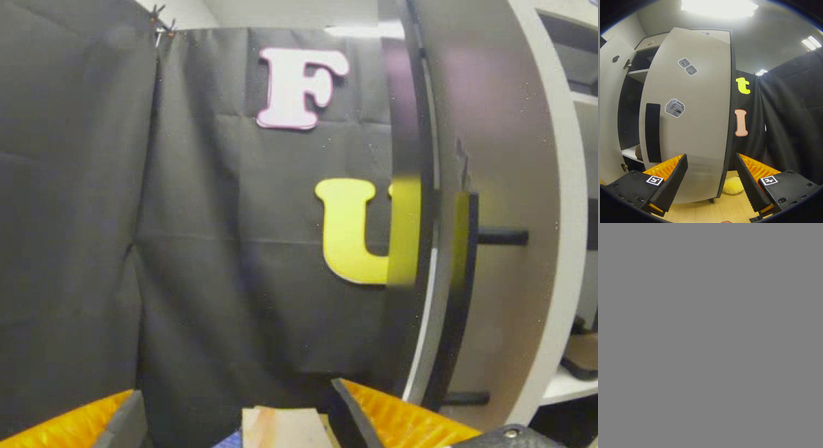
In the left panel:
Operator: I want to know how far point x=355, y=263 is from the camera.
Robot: about 94.7 centimetres
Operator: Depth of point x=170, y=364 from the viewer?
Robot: about 89.3 centimetres
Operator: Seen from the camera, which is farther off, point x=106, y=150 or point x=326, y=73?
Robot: point x=326, y=73
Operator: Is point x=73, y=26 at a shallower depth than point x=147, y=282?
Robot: yep
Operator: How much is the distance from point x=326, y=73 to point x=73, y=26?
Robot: about 79.0 centimetres
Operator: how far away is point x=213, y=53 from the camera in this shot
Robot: about 102.2 centimetres
